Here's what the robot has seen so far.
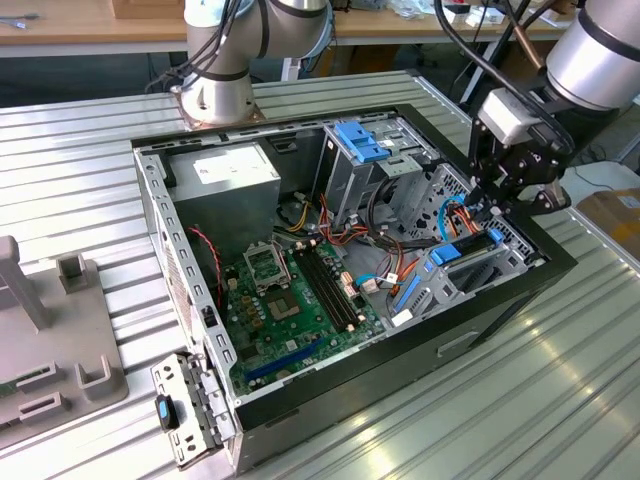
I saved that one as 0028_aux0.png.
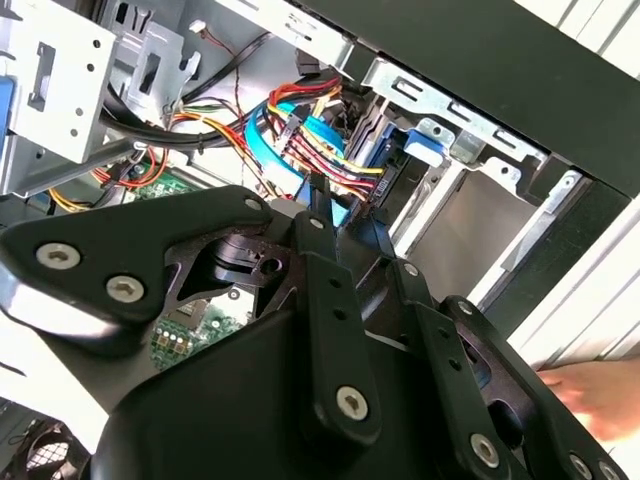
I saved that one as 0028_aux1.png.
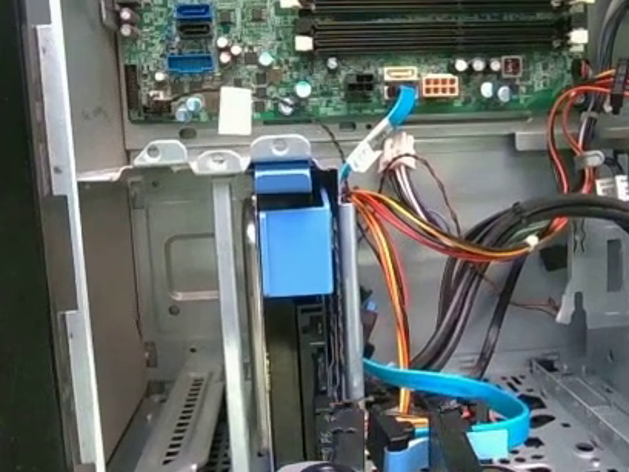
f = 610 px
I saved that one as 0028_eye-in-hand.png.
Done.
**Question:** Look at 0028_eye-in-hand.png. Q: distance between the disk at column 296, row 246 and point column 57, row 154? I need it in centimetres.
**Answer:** 7.2 cm or so.

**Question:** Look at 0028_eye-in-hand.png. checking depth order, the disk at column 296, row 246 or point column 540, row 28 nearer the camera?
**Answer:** That's the disk at column 296, row 246.

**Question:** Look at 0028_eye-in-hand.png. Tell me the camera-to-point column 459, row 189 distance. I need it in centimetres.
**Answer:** It's roughly 34.7 cm from the lens.

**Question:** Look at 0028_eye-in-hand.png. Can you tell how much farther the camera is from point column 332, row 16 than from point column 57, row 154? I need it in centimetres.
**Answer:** My estimate is 14.5 cm.

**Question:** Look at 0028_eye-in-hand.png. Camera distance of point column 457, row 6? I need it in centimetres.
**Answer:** About 31.5 cm from the camera.

